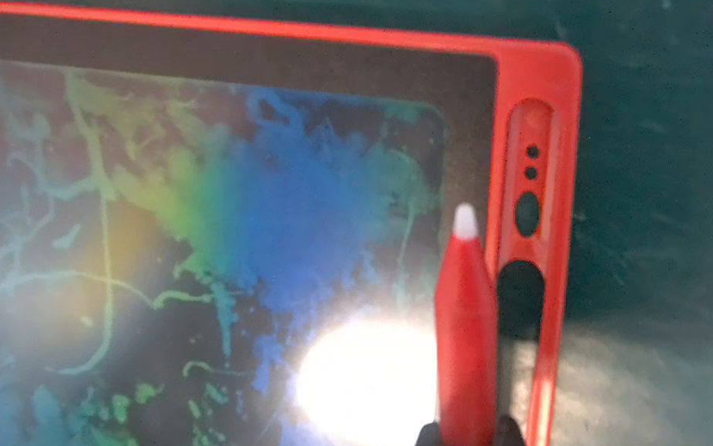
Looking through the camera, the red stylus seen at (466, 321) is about 0.081 meters away.
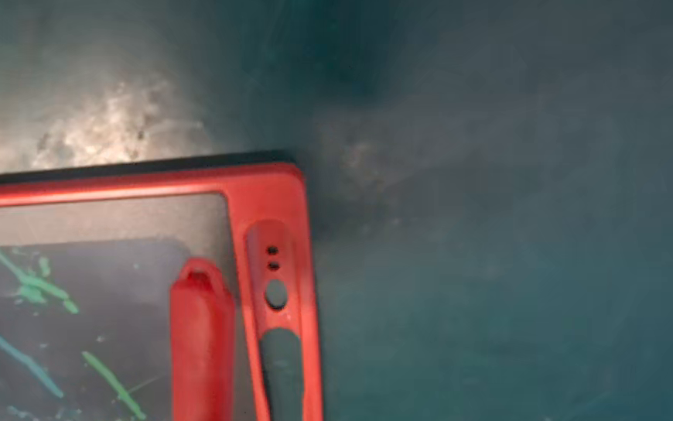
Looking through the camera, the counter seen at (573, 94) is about 0.103 meters away.
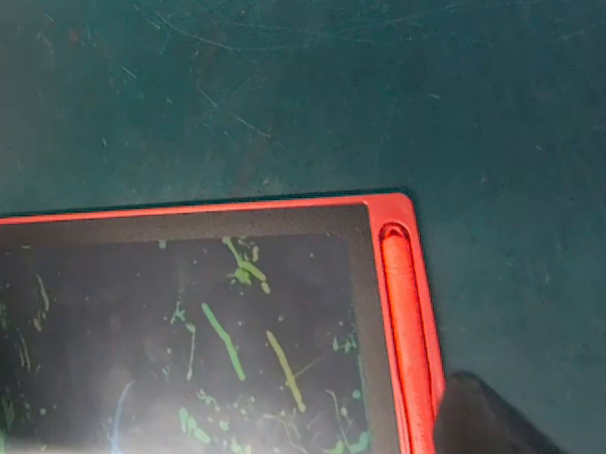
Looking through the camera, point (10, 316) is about 0.273 meters away.
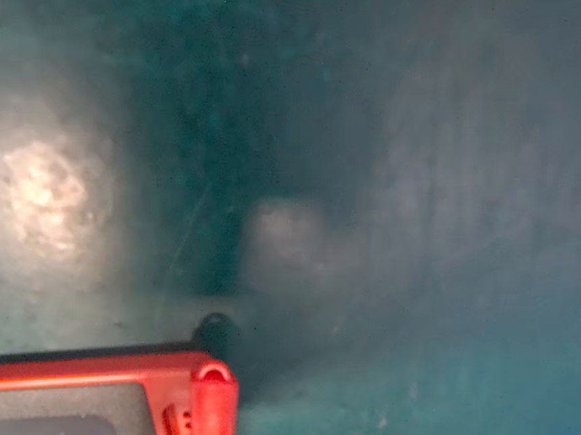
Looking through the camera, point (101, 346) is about 0.086 meters away.
